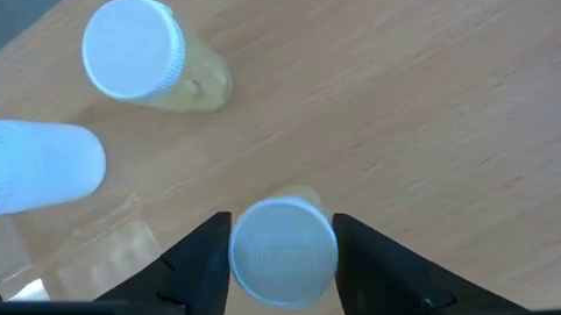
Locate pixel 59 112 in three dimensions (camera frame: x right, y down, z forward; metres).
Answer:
(-0.099, -0.020, 0.161)

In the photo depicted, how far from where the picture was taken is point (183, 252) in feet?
0.249

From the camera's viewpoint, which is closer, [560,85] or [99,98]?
[560,85]

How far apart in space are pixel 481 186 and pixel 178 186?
116 millimetres

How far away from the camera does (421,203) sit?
0.471ft

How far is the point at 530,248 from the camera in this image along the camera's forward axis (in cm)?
13.9

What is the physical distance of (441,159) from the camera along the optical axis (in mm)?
142

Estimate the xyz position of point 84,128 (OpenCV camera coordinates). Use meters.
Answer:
(-0.085, -0.013, 0.157)

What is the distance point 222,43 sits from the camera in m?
0.150

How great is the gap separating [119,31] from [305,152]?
0.081m

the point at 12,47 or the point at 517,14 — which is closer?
the point at 517,14

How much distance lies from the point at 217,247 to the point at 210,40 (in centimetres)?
9.8

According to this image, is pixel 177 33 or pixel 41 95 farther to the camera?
pixel 41 95

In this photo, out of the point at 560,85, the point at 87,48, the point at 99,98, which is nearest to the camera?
the point at 87,48

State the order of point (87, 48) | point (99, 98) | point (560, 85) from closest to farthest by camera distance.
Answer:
point (87, 48) < point (560, 85) < point (99, 98)

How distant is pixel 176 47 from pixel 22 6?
5.026 ft

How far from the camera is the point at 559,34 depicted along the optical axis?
0.445 ft

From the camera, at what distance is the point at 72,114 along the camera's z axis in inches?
6.30

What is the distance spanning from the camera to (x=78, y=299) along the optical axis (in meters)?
0.164

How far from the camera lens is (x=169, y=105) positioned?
0.378 feet

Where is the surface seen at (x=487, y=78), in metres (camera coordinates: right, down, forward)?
(0.072, -0.028, 0.139)

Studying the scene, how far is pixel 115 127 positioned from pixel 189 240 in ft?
0.316

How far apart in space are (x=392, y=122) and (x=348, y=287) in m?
0.073
